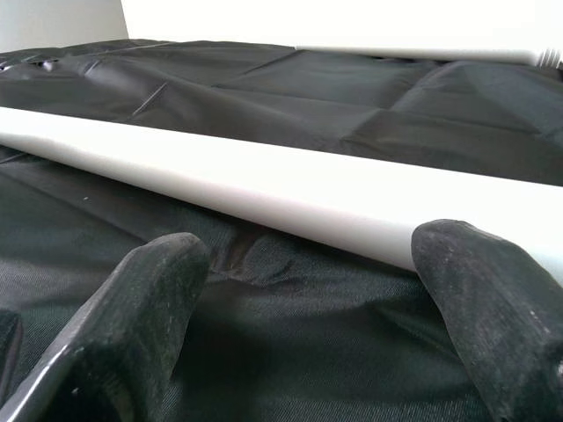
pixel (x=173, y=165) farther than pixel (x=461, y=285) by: 2.9 inches
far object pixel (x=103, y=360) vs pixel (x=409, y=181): pixel (x=409, y=181)
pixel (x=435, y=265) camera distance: 3.5 inches
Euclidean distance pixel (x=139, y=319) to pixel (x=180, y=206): 4.0 inches
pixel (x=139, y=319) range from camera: 2.5 inches
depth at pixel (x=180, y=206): 6.3 inches
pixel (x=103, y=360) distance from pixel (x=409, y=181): 3.8 inches
